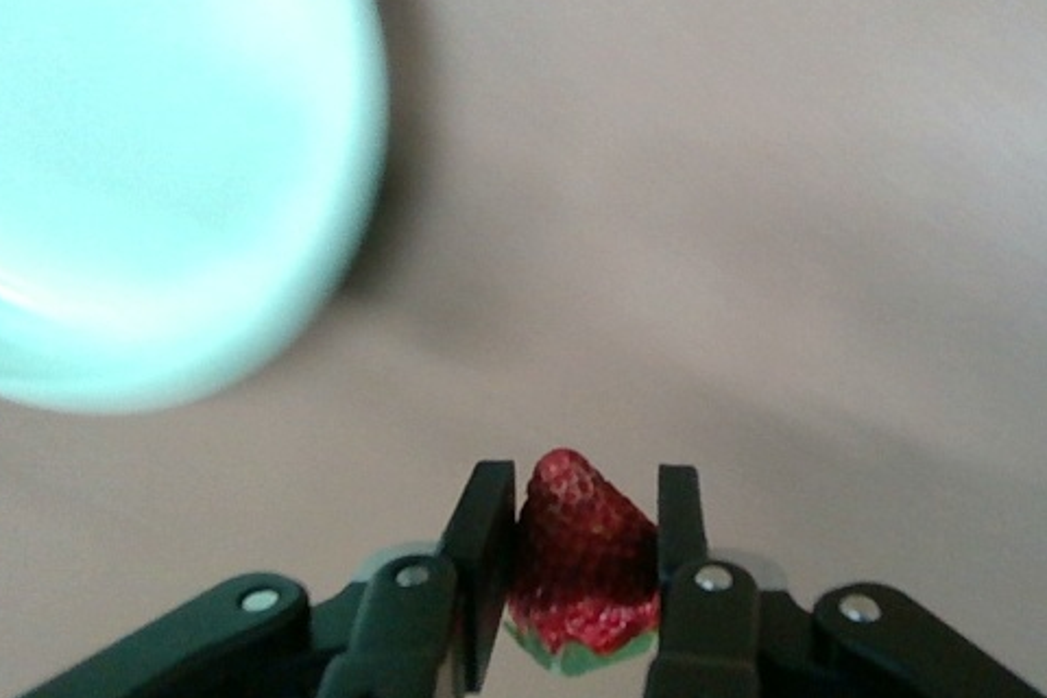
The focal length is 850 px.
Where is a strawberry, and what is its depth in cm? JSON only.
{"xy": [583, 592], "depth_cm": 14.7}
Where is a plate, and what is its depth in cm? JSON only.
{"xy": [162, 83], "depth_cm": 24.5}
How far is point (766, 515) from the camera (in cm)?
26.6
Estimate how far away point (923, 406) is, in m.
0.254
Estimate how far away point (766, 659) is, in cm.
10.7
